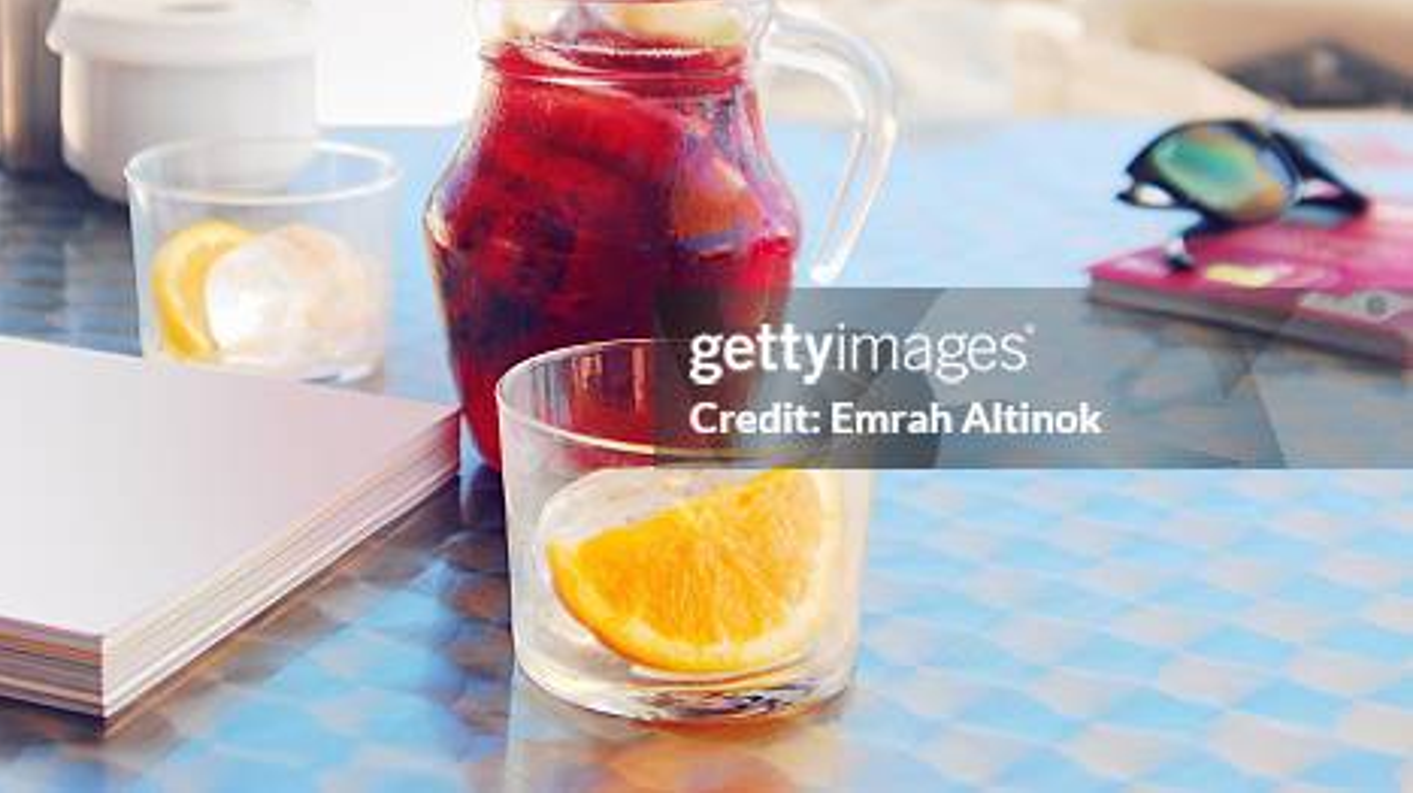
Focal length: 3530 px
Next: the glass pitcher or the white ceramic lid, which is closer to the camera?
=> glass pitcher
How far does the camera sit from the small glass tumbler at (670, 549)? In cm, please.
=> 84
What's the depth of the spot at (1341, 555) in this frame? In cm, please.
=> 96
How far is the spot at (993, 446) from me, looking through this camera? In cm, please.
=> 102
Please tell me the depth of the spot at (573, 461) as seen from the camera. In cm, please.
=> 85
Please report the distance between the lens and the spot at (700, 282). In cm, please.
=> 95
